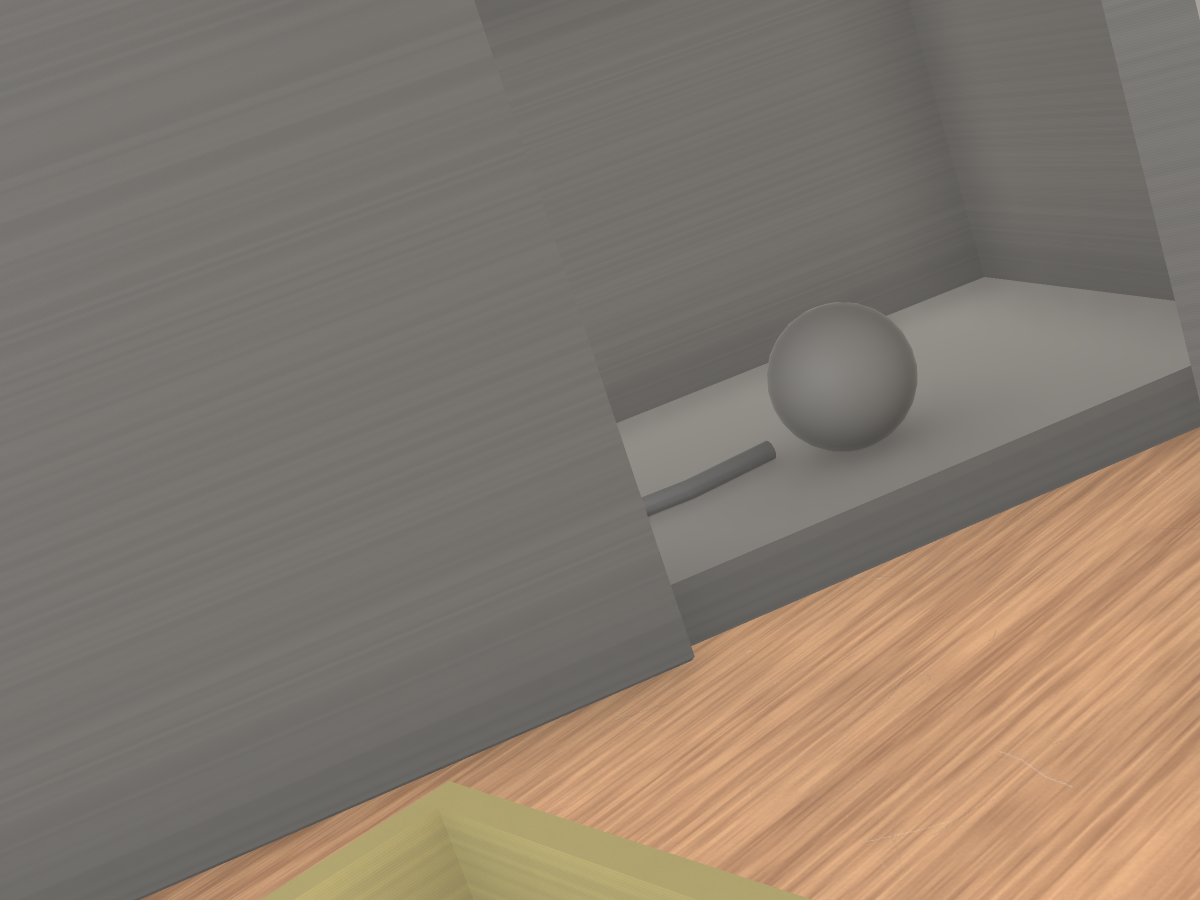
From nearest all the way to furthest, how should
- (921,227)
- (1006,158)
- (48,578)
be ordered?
1. (48,578)
2. (1006,158)
3. (921,227)

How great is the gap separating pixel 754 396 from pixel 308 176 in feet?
0.804

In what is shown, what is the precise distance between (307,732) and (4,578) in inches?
3.04

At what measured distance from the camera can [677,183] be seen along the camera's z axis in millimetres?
613

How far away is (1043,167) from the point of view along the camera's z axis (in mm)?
582

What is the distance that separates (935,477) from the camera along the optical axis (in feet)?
1.494

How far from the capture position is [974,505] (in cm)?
46.0

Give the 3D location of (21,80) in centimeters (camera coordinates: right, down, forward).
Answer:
(-12.2, -7.8, 36.4)

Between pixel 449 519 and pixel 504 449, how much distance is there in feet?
0.069

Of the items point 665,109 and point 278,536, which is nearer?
point 278,536

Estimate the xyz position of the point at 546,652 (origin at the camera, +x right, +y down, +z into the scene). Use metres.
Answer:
(-0.013, 0.049, 0.417)

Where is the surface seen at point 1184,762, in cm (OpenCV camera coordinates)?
(10.6, 5.7, 31.3)

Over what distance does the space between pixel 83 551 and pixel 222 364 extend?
0.169 ft

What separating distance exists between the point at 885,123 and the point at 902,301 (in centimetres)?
6.6

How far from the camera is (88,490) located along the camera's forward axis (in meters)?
0.381

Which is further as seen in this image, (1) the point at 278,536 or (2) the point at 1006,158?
(2) the point at 1006,158

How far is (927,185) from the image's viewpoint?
64.0 cm

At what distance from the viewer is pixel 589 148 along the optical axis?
1.976 ft

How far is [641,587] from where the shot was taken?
0.421 meters

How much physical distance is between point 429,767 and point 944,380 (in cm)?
21.6

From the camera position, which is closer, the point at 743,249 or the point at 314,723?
the point at 314,723

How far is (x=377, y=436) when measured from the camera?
1.302 ft

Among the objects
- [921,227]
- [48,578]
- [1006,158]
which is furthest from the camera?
[921,227]
